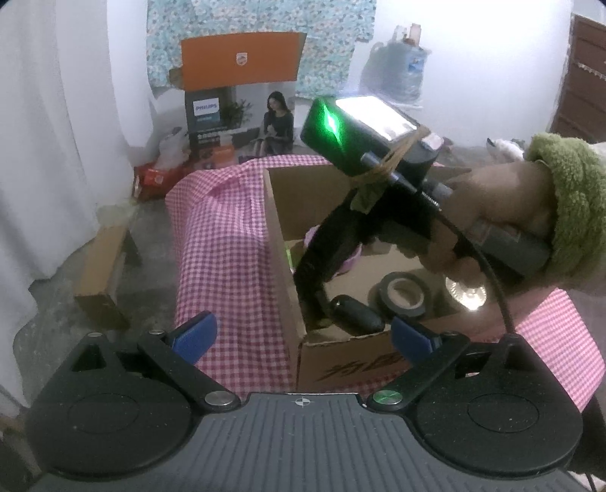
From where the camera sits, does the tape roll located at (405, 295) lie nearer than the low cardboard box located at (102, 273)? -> Yep
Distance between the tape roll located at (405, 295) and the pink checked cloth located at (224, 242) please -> 22.7 centimetres
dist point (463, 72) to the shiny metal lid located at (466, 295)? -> 201.5 centimetres
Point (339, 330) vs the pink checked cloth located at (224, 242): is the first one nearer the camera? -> Yep
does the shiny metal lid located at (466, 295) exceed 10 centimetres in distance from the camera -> Yep
